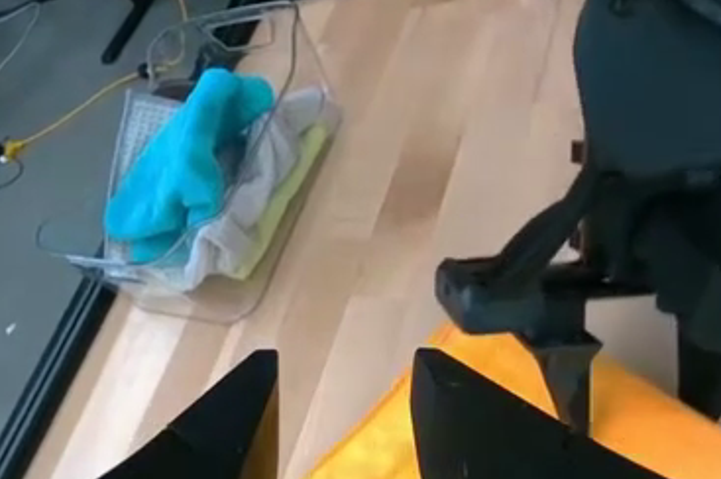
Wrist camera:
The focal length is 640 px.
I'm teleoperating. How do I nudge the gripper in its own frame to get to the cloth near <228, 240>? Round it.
In the end effector's own frame, reaching the cloth near <228, 240> takes a move of 5 cm to the left, 8 cm down and 35 cm forward.

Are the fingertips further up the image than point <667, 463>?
Yes.

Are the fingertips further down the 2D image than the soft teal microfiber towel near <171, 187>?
Yes.

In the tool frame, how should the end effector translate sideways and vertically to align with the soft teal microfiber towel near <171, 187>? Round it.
You'd move 9 cm to the left and 4 cm down.

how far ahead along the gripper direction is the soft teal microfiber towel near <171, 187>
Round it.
35 cm in the pointing direction.

